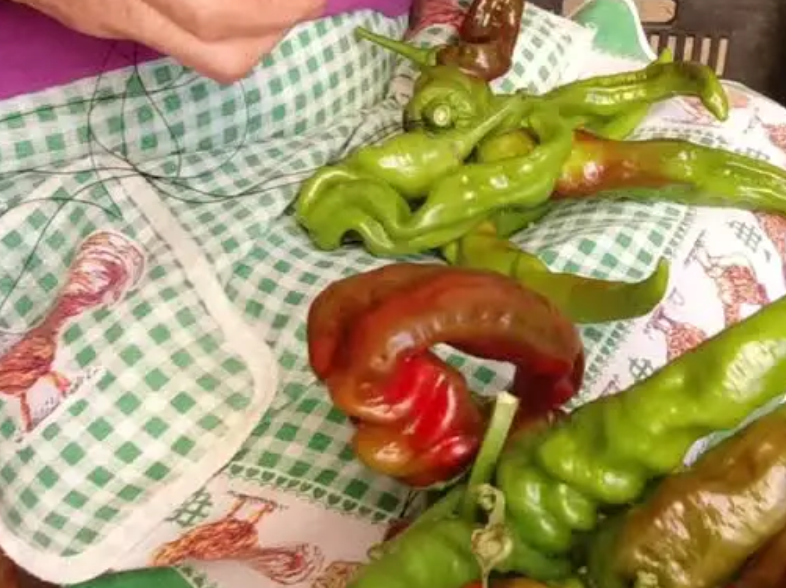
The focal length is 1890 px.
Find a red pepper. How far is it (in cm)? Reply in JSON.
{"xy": [418, 382], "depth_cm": 71.2}
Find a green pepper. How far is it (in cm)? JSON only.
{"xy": [683, 407], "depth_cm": 66.8}
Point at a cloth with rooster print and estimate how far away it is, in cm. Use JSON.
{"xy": [188, 308], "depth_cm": 83.2}
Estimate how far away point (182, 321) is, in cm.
82.6
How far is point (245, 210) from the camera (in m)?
0.895
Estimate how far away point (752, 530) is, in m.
0.654
